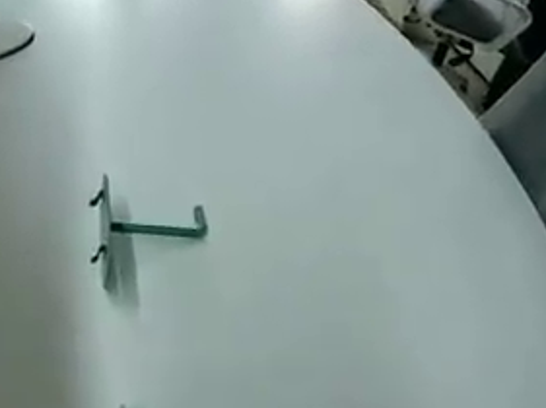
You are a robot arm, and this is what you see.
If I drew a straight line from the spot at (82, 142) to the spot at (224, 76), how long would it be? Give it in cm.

9.3 cm

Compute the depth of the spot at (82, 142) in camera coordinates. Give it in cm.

18.3 cm

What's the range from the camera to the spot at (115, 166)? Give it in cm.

17.6 cm

